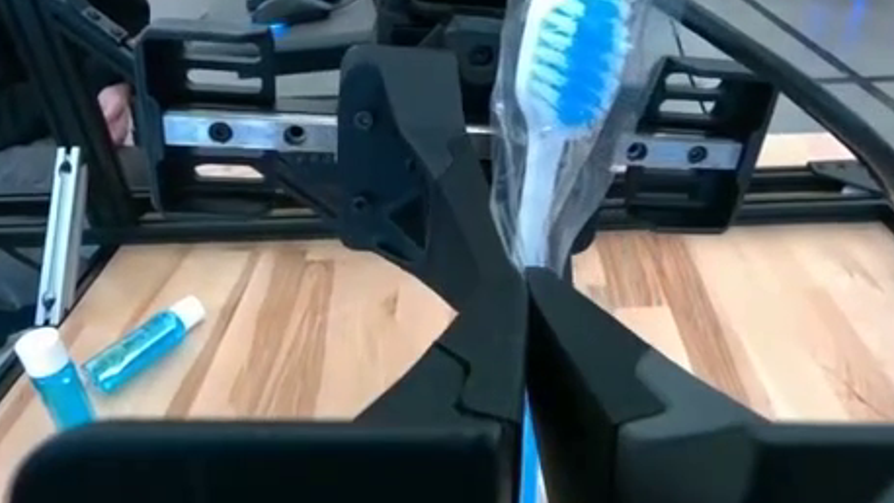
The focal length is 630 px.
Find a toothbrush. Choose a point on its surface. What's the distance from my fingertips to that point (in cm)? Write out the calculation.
Where the fingertips would meet: at (524, 289), depth ≈ 10.9 cm
Toothbrush: at (572, 45), depth ≈ 10.6 cm
Ahead = object depth - fingertip depth = 10.6 - 10.9 = -0.3 cm
Right of the fingertips ≈ 0.8 cm
Down from the fingertips ≈ -4.1 cm
Distance = √(ahead² + right² + down²) = √((-0.3)² + 0.8² + (-4.1)²) = 4.2 cm
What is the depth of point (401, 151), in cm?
16.9
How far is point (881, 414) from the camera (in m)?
0.41
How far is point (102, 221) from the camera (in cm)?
59.2
